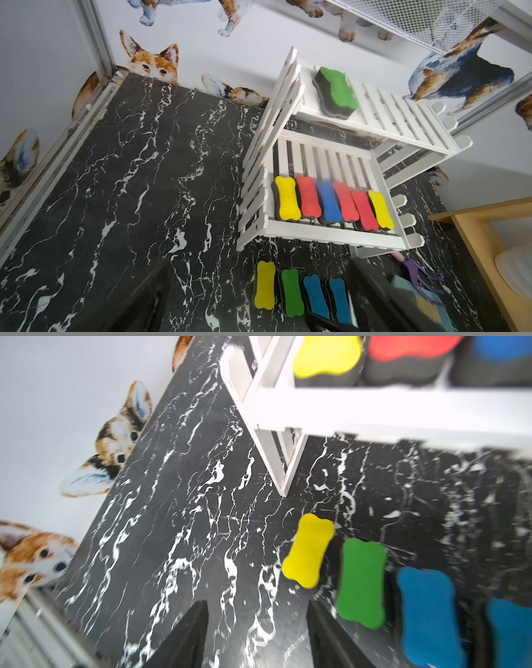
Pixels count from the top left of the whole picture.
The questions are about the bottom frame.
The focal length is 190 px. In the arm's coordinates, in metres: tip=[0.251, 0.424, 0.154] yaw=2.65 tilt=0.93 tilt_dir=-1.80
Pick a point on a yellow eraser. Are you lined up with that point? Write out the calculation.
Yellow eraser: at (308, 550)
Spot straight below the gripper: (301, 602)
Gap right in the image ≈ 0.014 m
Gap up in the image ≈ 0.048 m
Image right, in the arm's axes = (cos(yaw), sin(yaw)) = (cos(2.65), sin(2.65)) = (-0.882, 0.472)
Image up, in the arm's axes = (-sin(yaw), cos(yaw)) = (-0.472, -0.882)
Move = gap right × image right + gap up × image up = 0.014 × (-0.882, 0.472) + 0.048 × (-0.472, -0.882) = (-0.035, -0.036) m
New position = tip + move = (0.251, 0.424) + (-0.035, -0.036) = (0.216, 0.388) m
Length of the move = √((-0.035)² + (-0.036)²) = 0.050 m
Lined up (within 0.02 m)? 0.050 ≥ 0.02, so no
